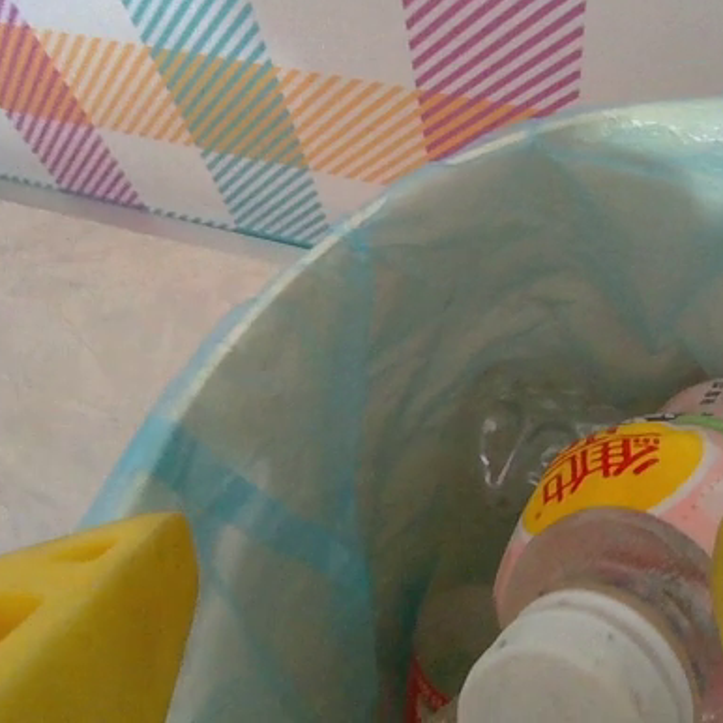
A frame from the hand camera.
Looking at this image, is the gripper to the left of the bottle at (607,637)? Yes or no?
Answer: Yes
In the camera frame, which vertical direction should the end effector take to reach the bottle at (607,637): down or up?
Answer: Down
